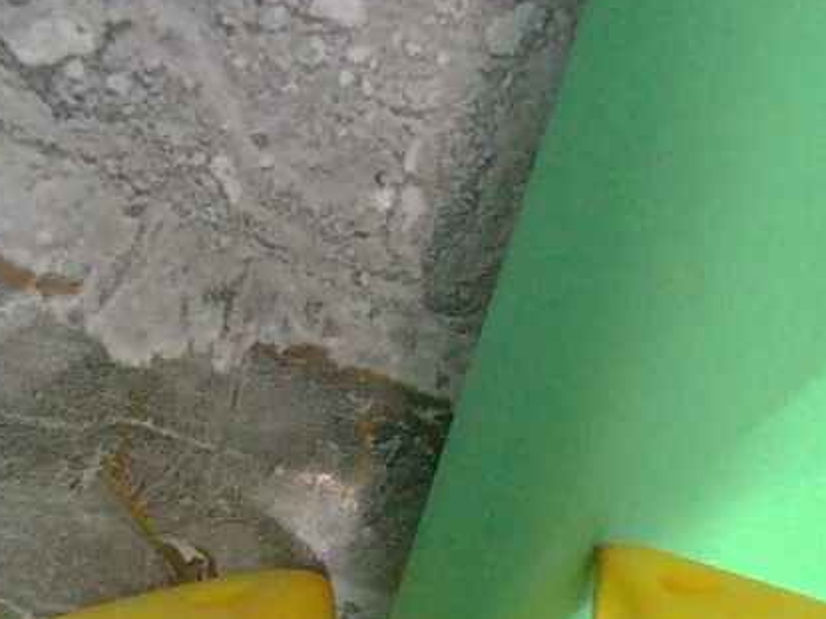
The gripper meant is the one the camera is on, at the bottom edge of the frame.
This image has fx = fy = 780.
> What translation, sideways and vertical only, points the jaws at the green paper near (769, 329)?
3.8 cm to the right; 3.0 cm up
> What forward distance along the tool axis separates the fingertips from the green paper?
around 1.1 cm
